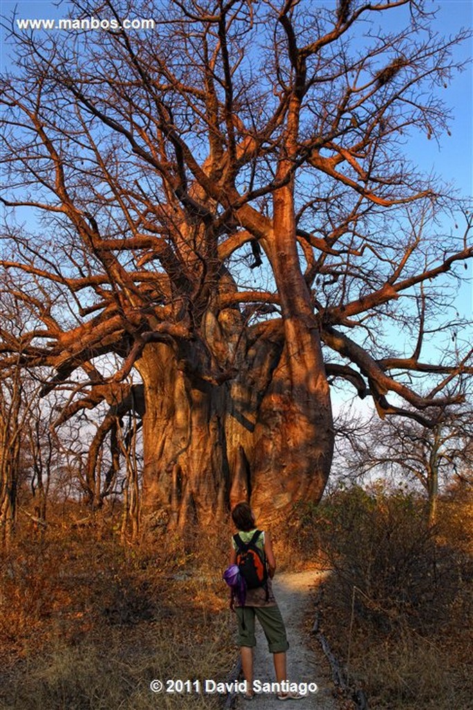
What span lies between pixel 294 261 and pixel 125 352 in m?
3.07

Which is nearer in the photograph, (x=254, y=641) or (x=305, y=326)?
(x=254, y=641)

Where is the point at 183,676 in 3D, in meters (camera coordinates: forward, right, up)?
(5.04, -0.37, -2.23)

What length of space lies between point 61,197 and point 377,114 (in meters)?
4.56

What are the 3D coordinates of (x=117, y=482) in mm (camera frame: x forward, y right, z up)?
(12094, -1986, -2119)

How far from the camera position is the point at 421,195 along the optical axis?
449 inches

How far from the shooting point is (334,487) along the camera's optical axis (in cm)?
1109

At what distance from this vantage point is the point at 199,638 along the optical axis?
19.9 ft

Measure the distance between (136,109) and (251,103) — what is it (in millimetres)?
1604

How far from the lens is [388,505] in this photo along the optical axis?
6793 mm

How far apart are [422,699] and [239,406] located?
730cm

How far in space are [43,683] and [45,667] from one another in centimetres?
38

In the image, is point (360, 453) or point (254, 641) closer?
point (254, 641)

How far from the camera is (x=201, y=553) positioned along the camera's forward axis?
914 centimetres

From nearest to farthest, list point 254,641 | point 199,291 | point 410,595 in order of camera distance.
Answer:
point 254,641
point 410,595
point 199,291

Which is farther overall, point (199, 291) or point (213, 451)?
point (213, 451)

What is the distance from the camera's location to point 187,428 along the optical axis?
1125 centimetres

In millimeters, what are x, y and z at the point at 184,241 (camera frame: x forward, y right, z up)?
(8984, -643, 1402)

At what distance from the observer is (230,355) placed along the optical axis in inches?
466

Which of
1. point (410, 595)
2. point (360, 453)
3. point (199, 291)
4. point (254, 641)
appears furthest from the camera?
point (360, 453)

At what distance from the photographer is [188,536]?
10156mm

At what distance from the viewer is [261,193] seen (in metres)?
9.16

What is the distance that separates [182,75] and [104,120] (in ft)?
5.78
